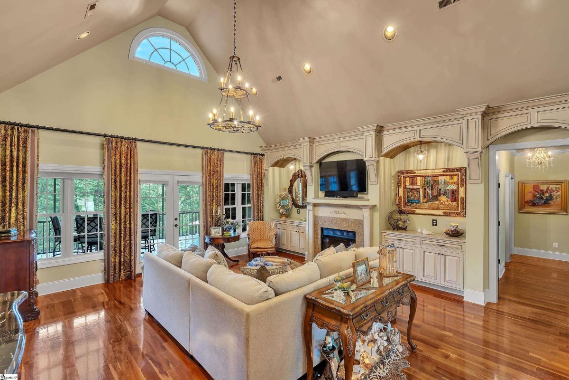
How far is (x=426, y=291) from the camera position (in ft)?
14.6

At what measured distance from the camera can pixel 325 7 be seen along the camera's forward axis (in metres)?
3.79

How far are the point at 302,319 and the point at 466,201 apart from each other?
3431 mm

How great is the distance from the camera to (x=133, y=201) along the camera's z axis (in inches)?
198

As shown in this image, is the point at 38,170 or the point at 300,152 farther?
the point at 300,152

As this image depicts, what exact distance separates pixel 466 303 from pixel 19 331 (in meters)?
4.97

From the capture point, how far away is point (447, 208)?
4805mm

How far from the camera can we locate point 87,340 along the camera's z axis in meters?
2.94

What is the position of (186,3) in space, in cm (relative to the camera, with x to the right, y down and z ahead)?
(-181, -344, 494)

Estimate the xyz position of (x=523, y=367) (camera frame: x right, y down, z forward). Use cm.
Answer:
(227, 168, 253)

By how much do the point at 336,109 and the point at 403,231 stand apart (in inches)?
106

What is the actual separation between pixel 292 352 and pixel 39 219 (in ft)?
15.1

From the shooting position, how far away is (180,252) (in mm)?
3236

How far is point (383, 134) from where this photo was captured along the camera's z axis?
5148mm

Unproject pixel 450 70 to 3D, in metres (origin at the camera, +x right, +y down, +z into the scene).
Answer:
(2.31, -1.66, 3.72)

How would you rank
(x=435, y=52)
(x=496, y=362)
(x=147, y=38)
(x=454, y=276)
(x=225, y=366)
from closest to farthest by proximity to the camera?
(x=225, y=366) < (x=496, y=362) < (x=435, y=52) < (x=454, y=276) < (x=147, y=38)

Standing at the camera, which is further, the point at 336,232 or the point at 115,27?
the point at 336,232

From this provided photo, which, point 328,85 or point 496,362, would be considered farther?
point 328,85

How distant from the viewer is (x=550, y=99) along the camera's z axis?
11.4 ft

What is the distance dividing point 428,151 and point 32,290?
6.54 metres

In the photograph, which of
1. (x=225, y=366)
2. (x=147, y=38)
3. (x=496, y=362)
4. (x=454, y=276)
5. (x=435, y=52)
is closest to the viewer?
(x=225, y=366)

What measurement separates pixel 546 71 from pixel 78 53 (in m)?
6.77

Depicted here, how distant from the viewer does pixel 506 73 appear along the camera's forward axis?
345 centimetres
